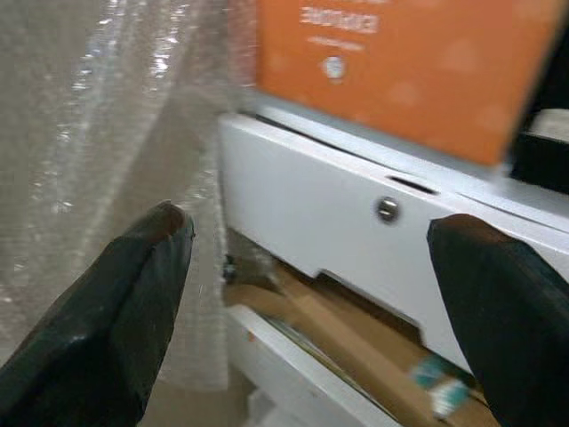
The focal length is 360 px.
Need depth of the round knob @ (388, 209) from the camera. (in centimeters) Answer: 28.3cm
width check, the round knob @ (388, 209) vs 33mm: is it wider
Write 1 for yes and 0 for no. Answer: 0
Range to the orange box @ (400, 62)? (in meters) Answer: 0.246m
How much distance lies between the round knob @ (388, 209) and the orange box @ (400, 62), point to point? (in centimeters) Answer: 10.7cm
